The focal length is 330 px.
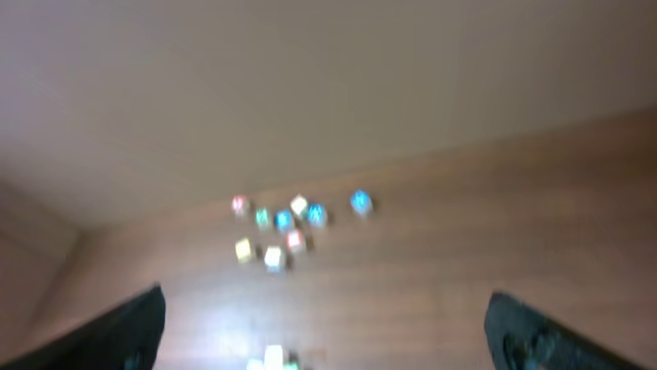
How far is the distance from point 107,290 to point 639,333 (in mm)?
1020

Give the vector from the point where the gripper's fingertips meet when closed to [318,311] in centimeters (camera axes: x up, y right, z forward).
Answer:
(-19.2, -1.1, 49.5)

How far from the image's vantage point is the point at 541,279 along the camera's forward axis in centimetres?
49.8

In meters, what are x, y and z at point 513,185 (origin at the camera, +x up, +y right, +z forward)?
(-0.003, 0.345, 0.606)

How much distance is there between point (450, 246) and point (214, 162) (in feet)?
1.740

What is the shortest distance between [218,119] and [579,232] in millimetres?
662

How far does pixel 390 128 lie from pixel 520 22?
0.272 meters

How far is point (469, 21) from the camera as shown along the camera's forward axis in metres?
0.493

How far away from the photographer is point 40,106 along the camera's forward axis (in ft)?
2.103

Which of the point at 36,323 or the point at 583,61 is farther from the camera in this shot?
the point at 36,323

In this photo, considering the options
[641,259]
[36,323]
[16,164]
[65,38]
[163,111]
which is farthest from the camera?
[36,323]

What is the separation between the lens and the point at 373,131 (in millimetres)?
673

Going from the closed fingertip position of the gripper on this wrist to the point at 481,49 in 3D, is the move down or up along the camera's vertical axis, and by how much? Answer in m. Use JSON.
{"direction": "up", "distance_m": 0.249}

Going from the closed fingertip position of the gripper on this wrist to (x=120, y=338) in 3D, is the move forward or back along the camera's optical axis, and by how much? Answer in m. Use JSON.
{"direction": "back", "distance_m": 0.020}

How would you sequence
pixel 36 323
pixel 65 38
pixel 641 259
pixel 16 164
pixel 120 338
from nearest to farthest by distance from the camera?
1. pixel 120 338
2. pixel 641 259
3. pixel 65 38
4. pixel 16 164
5. pixel 36 323

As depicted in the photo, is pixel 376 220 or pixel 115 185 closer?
pixel 376 220

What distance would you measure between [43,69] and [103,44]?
5.38 inches

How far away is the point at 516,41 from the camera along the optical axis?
1.692 feet

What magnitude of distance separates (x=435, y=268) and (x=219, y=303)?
16.93 inches

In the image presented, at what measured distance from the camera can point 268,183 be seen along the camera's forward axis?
0.815m

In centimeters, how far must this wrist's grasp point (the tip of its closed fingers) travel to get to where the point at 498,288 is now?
51.1

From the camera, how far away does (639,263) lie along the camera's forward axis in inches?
18.44

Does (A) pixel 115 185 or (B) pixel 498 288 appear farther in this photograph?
(A) pixel 115 185

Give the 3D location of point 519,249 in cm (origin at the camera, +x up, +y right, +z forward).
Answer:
(-10.6, 31.5, 53.5)

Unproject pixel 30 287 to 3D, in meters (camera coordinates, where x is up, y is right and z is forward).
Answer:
(-0.271, -0.773, 0.864)

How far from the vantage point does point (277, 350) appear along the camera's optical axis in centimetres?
54.2

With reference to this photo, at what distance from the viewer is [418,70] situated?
561 mm
